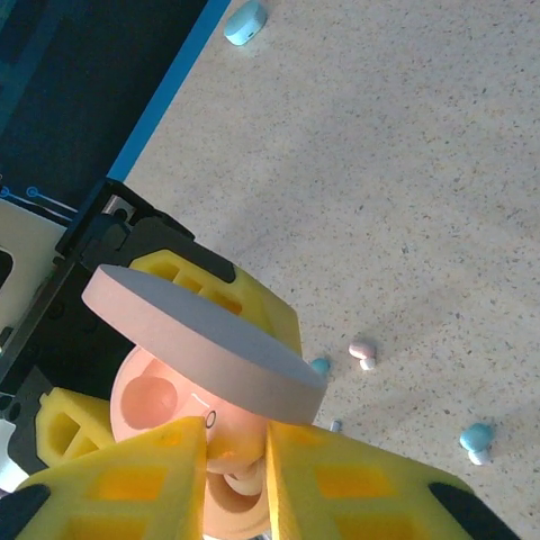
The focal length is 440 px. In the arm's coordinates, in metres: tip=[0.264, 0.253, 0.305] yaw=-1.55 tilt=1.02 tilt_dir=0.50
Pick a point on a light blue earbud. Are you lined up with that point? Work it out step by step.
Light blue earbud: pixel (476, 435)
Spot straight below the gripper: (245, 438)
Offset right in the image ≈ -0.002 m
Offset up in the image ≈ 0.009 m
Image right, in the arm's axes = (cos(yaw), sin(yaw)) = (cos(-1.55), sin(-1.55)) = (0.021, -1.000)
Image up, in the arm's axes = (-sin(yaw), cos(yaw)) = (1.000, 0.021)
Move = offset right × image right + offset up × image up = -0.002 × (0.021, -1.000) + 0.009 × (1.000, 0.021) = (0.009, 0.002) m
New position = tip + move = (0.264, 0.253) + (0.009, 0.002) = (0.273, 0.255) m
Length of the move = √(0.009² + 0.002²) = 0.009 m
Lined up (within 0.02 m)? 0.009 < 0.02, so yes
